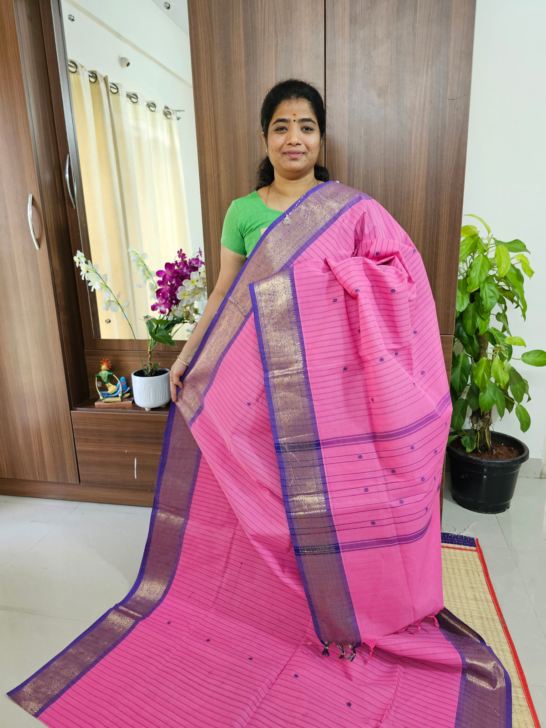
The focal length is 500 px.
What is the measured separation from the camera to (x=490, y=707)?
3.69 feet

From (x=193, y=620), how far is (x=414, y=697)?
0.61 meters

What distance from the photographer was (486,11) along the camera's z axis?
6.26 ft

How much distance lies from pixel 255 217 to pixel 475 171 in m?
1.14

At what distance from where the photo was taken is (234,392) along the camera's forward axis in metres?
1.26

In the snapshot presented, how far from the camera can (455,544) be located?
71.7 inches

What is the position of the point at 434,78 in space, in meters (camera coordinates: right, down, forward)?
(0.47, -0.84, 1.48)

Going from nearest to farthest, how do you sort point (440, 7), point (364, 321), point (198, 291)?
point (364, 321) → point (440, 7) → point (198, 291)

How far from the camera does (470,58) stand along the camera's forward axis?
1453mm

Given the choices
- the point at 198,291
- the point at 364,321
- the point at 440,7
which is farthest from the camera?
the point at 198,291

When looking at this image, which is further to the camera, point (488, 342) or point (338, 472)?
point (488, 342)

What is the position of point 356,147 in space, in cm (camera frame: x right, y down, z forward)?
(26, -68, 158)

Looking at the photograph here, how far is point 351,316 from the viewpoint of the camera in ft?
3.92

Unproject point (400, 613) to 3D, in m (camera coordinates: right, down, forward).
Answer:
(0.30, 0.60, 1.20)

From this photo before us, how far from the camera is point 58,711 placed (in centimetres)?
119

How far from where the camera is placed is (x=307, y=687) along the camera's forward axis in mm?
1175

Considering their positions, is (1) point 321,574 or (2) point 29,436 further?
(2) point 29,436

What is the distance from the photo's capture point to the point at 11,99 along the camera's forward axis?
6.03ft

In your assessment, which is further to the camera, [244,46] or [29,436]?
[29,436]

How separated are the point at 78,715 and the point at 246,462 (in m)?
0.70

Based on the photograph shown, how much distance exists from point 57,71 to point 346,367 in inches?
66.2

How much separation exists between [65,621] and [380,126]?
1.78m

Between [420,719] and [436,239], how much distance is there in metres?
1.29
